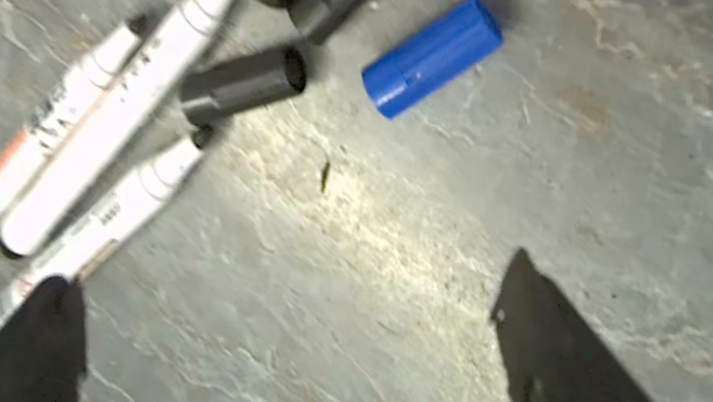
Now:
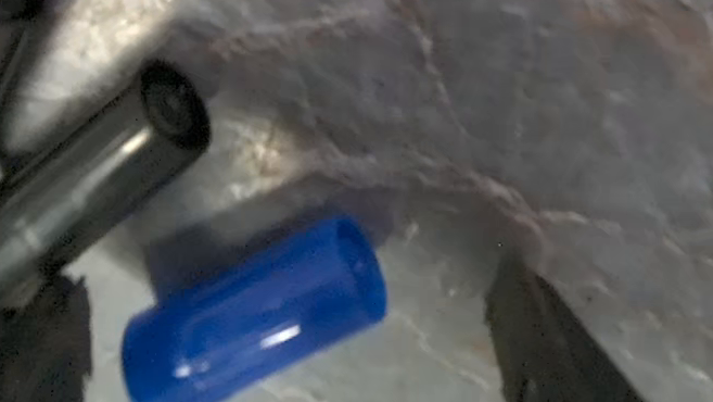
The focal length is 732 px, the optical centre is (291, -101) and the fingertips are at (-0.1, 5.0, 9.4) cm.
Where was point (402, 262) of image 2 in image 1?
[516, 35]
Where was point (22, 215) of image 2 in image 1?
out of view
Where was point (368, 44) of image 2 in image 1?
out of view
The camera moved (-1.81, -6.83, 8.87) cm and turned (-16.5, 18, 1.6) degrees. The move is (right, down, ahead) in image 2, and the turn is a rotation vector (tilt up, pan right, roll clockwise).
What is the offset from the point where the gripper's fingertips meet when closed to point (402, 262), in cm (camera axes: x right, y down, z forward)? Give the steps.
In image 1: (516, 35)
Lens distortion: small
Corrected for the turn = (516, 35) rotated by (16.5, -18, -1.6) degrees = (277, -183)
Disparity in y = -183 - 262 = -445 px
Pixels from centre = -183 - (-101) = -82 px
Depth = (focal length · move down - pixels from centre · move ahead) / disparity = (732 · (-6.83) - (-82) · 8.87) / (-445) = (-4999.56 - (-727.34)) / (-445) = -4272.22 / (-445) = 9.6 cm
Right of the camera ≈ 1.5 cm
Down from the camera ≈ 4.5 cm
From the fingertips = (right, down, depth) - fingertips = (1.5, 4.5, 9.6) - (-0.1, 5.0, 9.4) = (1.6, -0.5, 0.2) cm
Would the fingertips close on that exact spot? yes
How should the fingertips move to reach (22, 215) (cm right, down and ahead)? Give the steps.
In image 1: out of view, so can't triangulate
Depth ≈ 9.2 cm
Right of the camera ≈ -3.4 cm
Down from the camera ≈ 3.7 cm
From the fingertips = (right, down, depth) - fingertips = (-3.4, 3.7, 9.2) - (-0.1, 5.0, 9.4) = (-3.3, -1.3, -0.2) cm
Would the fingertips close on that exact spot? maybe
